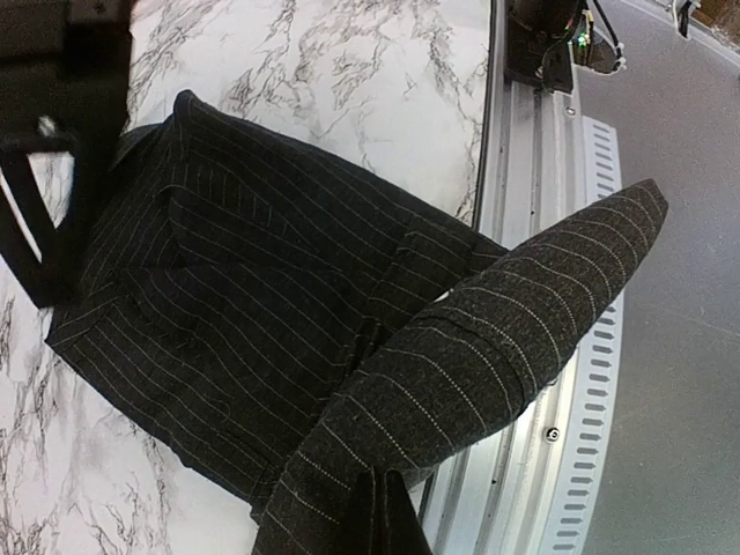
Q: Tell me how far into the scene pixel (43, 190) sits, measured from the camera.
A: 27.8 centimeters
Q: Tell me how far into the scene the metal rail @ (534, 435) sits, measured from the camera.
A: 23.6 centimeters
Q: Tell me how far into the scene pixel (78, 430) sits, measured from the camera.
A: 22.7 centimeters
Q: Tell me how far into the scene pixel (592, 387) sits, measured from the camera.
A: 24.4 centimeters
Q: Tell me how far into the scene pixel (137, 104) sits, measured from the camera.
A: 30.1 centimeters
Q: Tell me how far into the scene pixel (671, 222) sits, measured from the camera.
A: 28.1 centimeters
Q: What's the distance between pixel (78, 430) and the metal rail @ (534, 435)?
A: 33.9 centimeters
